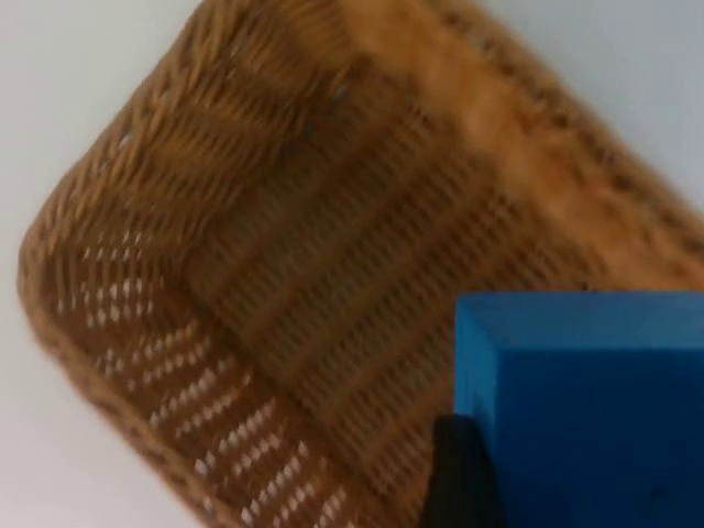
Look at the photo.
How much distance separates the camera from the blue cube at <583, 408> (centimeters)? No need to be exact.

roughly 10 cm

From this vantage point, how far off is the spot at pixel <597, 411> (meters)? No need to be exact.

roughly 0.10 m

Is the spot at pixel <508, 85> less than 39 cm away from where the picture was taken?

yes

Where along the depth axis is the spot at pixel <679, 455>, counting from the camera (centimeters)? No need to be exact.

roughly 10 cm

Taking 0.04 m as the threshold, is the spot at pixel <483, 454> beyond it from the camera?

yes

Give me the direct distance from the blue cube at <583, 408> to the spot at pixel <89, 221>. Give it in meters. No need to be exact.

roughly 0.21 m

